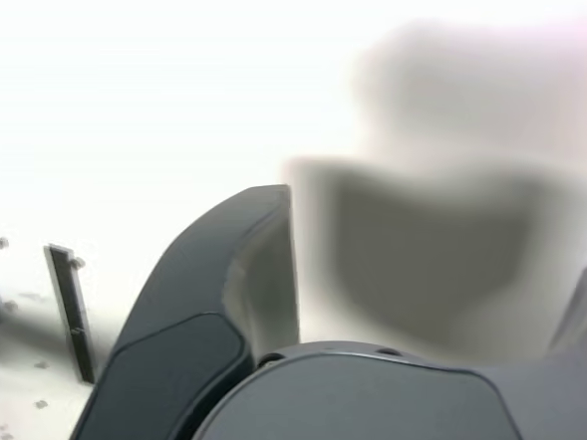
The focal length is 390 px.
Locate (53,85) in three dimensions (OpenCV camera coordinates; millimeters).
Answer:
(-130, -73, 208)

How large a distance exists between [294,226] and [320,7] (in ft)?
0.346

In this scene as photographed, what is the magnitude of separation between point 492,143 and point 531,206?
0.036 meters

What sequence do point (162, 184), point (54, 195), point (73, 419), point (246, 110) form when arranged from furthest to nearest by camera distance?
1. point (73, 419)
2. point (54, 195)
3. point (162, 184)
4. point (246, 110)

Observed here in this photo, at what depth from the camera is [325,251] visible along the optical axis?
8.48 inches

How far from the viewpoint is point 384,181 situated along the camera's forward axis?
7.44 inches

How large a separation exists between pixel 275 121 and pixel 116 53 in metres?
0.087

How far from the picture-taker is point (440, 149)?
0.176m

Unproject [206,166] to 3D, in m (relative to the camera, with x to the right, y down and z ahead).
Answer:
(-0.047, -0.029, 0.209)

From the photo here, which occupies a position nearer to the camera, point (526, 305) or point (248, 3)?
point (248, 3)

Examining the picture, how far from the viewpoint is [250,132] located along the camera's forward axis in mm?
193

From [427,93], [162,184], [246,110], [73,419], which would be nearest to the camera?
[427,93]

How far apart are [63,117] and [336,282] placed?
18.0cm

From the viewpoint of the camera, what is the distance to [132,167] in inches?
8.67

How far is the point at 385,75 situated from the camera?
0.547 ft

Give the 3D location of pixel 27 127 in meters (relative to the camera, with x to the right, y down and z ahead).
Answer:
(-0.157, -0.054, 0.225)

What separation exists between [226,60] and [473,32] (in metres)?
0.105

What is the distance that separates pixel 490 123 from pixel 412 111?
33mm

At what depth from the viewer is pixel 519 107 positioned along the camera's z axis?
6.31 inches

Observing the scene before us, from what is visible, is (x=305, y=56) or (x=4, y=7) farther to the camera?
(x=4, y=7)

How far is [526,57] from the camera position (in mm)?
152

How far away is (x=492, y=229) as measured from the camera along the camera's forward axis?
0.187 meters
